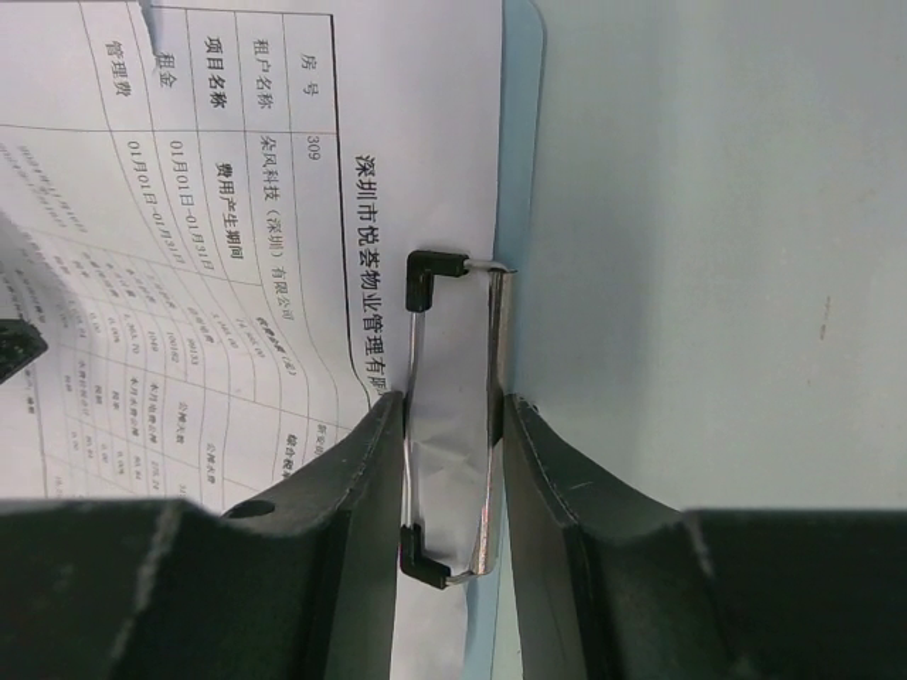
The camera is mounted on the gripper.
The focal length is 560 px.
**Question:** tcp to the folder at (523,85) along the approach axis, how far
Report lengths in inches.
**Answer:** 1.9 inches

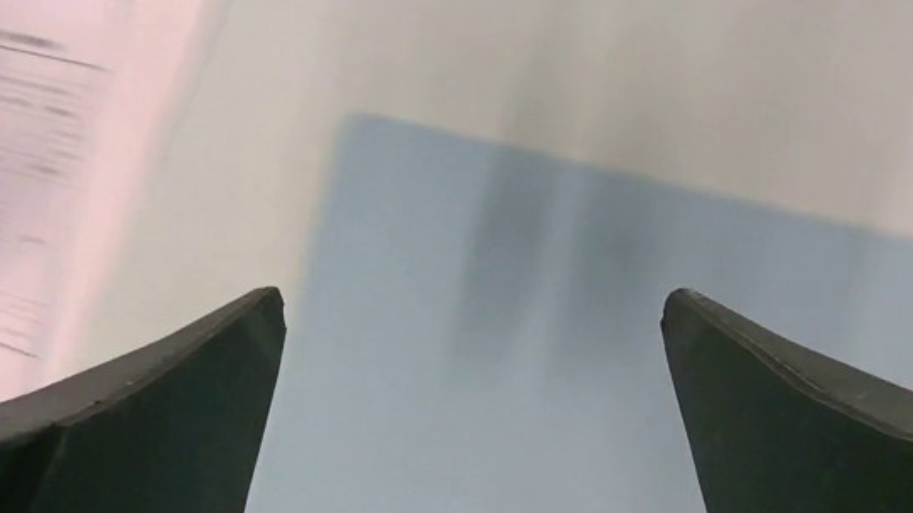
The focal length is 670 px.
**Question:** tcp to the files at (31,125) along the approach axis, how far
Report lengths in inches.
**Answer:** 7.1 inches

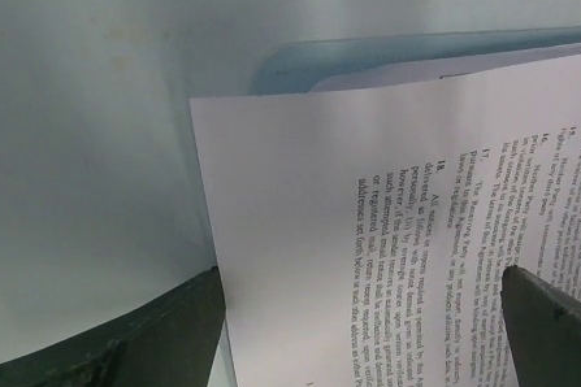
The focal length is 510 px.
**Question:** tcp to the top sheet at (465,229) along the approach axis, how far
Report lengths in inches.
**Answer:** 1.1 inches

